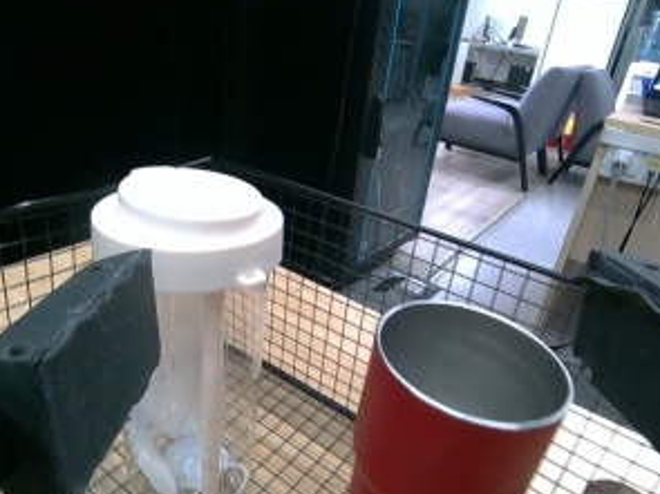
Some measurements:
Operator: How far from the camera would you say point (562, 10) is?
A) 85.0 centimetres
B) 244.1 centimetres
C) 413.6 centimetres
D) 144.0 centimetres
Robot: C)
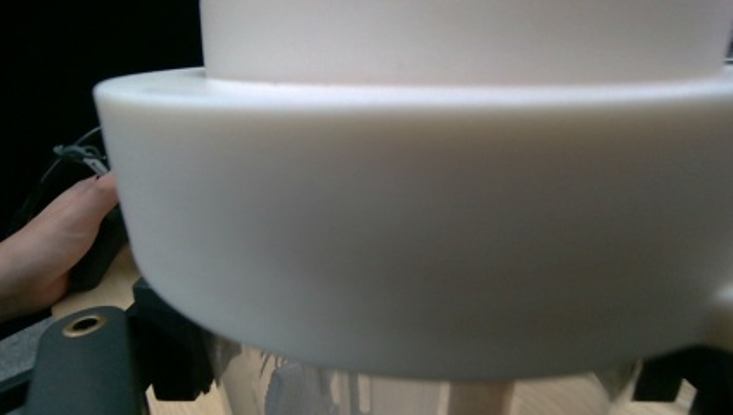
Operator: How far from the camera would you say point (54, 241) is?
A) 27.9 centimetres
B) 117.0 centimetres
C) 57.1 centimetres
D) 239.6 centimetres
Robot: A)
